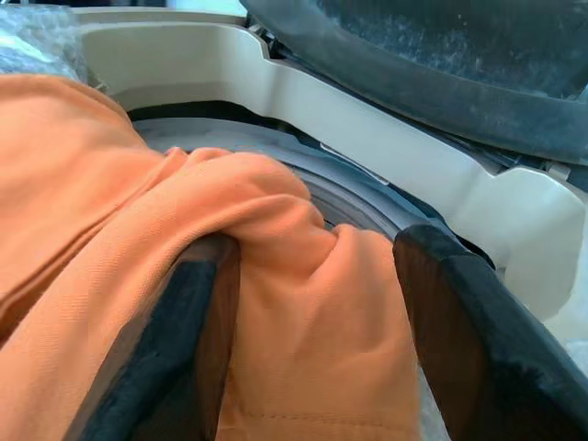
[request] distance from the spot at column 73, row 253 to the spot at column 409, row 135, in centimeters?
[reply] Approx. 35.3 centimeters
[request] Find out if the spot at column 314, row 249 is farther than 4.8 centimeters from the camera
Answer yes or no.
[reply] Yes
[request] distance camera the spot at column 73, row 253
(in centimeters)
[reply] Approx. 9.5 centimeters
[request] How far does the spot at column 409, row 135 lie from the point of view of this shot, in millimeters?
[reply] Approx. 387 millimeters
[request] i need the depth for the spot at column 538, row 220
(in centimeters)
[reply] Approx. 32.2 centimeters
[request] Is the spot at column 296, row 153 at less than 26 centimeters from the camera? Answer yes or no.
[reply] No
